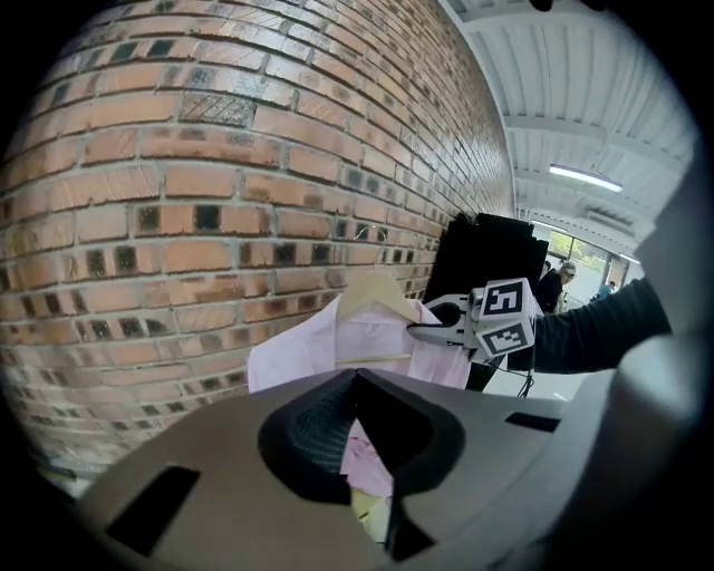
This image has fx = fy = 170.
Question: From the camera, how far is the spot at pixel <273, 290>?
Answer: 31.1 cm

Question: Say which is more distant from the camera: the spot at pixel <406, 247> or the spot at pixel <252, 277>.
Answer: the spot at pixel <406, 247>

Question: Tell me which of the spot at pixel <498, 161> and the spot at pixel <316, 241> sits nearer to the lens.
Answer: the spot at pixel <316, 241>

Question: Distance of the spot at pixel <316, 241> relative to the spot at pixel <252, 277>?
Answer: 14.2 cm

Question: How far into the scene is the spot at pixel <238, 161>, counting from the camera?
Answer: 19.4 cm

Question: Estimate how far from the lens the spot at pixel <202, 274> is.
Answer: 21.7 cm

Question: I want to know how far the spot at pixel <273, 290> is from the spot at pixel <406, 247>.
Answer: 43.2 cm

Question: Using depth, how far is the spot at pixel <202, 274> from the spot at pixel <238, 161>?
Answer: 19.1 cm

